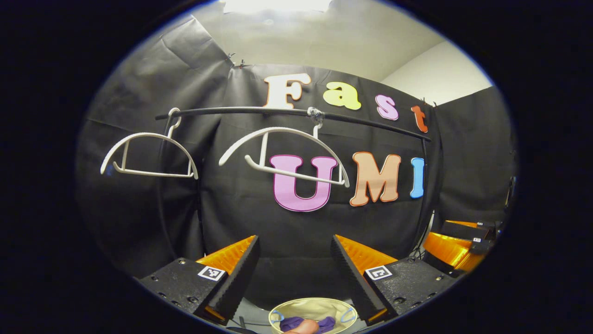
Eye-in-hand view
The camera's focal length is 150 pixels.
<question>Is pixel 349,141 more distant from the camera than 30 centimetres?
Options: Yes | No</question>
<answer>Yes</answer>
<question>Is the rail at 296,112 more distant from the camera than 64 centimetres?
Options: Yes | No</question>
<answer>No</answer>
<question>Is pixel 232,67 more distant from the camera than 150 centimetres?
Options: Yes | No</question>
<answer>No</answer>
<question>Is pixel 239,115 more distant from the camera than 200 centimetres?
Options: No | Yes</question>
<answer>No</answer>
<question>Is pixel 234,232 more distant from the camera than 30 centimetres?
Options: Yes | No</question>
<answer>Yes</answer>
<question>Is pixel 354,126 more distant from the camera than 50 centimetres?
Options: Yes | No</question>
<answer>Yes</answer>
